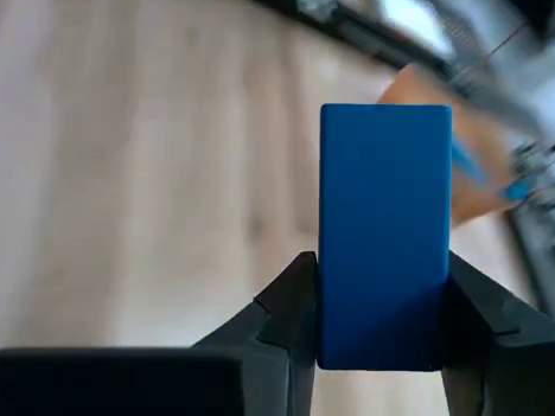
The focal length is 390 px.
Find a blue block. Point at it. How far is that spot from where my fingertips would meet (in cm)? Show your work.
Where the fingertips would meet: pixel (361, 269), depth ≈ 10.9 cm
Blue block: pixel (384, 234), depth ≈ 8.8 cm
Forward = object depth - fingertip depth = 8.8 - 10.9 = -2.1 cm
Right of the fingertips ≈ 0.3 cm
Down from the fingertips ≈ -1.2 cm
Distance = √(forward² + right² + down²) = √((-2.1)² + 0.3² + (-1.2)²) = 2.4 cm
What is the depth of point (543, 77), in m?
3.843
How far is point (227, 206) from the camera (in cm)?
30.0
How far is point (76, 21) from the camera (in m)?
0.295
